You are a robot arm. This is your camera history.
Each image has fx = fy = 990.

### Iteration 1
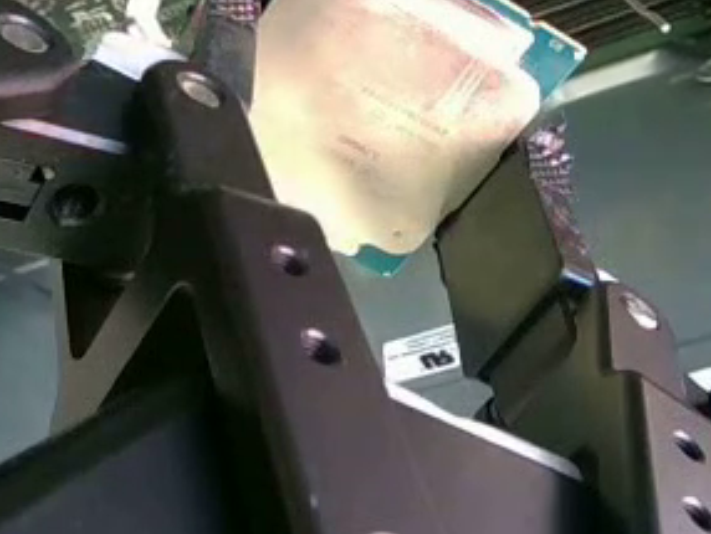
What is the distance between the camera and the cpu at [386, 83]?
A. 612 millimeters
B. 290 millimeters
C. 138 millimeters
C.
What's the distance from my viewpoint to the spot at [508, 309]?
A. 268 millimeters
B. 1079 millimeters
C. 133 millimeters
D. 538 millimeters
C.
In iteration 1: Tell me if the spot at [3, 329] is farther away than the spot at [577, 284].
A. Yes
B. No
A.

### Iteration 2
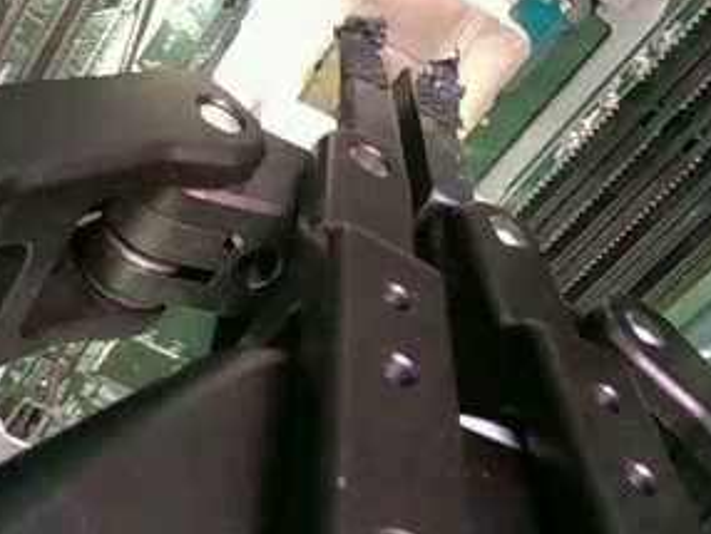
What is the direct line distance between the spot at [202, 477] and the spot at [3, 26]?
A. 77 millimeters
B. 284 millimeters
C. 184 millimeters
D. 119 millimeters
D.
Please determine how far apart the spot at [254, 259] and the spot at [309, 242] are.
11 millimeters.
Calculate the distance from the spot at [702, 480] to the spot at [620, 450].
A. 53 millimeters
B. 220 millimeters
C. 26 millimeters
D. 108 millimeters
C.
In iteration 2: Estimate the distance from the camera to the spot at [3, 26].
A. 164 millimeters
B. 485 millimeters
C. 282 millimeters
A.
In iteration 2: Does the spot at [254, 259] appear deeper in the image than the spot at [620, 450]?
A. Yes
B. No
A.

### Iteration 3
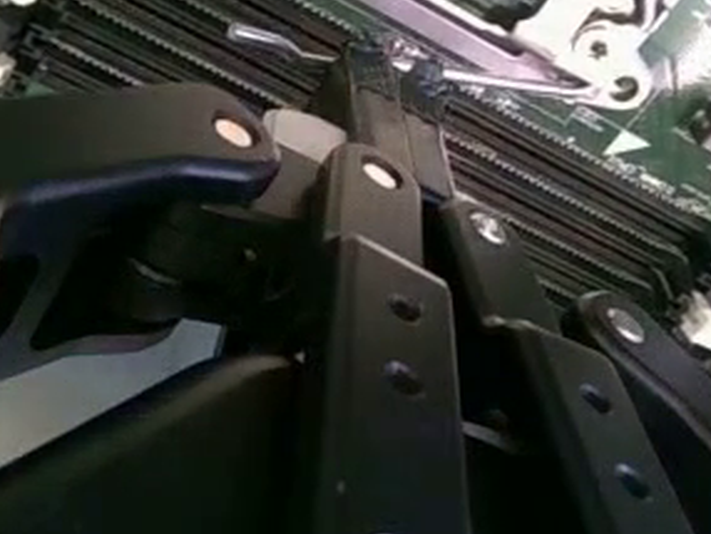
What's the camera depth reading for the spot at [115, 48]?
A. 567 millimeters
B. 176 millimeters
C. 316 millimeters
B.
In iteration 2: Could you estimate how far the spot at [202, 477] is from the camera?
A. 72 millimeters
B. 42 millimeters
A.

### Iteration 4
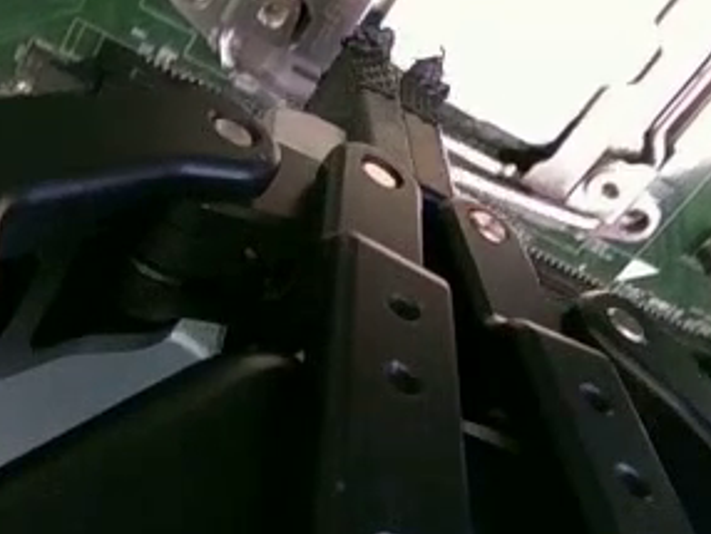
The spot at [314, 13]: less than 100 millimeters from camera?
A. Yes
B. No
B.
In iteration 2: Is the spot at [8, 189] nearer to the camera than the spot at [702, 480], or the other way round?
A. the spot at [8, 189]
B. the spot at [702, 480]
A.
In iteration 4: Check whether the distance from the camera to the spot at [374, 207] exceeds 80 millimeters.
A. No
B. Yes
B.
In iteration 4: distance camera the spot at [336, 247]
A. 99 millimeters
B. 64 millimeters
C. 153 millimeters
A.
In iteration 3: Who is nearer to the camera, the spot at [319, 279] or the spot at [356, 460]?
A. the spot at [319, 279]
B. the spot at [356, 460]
B.
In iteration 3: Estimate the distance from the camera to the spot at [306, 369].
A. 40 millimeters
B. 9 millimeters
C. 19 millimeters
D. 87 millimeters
D.
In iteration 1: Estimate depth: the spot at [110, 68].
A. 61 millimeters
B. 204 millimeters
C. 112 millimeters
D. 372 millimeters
C.
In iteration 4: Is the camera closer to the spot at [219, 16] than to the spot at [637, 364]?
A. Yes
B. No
B.
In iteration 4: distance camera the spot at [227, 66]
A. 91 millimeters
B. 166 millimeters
B.
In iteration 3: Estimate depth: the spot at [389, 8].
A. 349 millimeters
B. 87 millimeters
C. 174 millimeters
C.
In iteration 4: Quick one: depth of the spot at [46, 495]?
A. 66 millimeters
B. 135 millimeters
A.
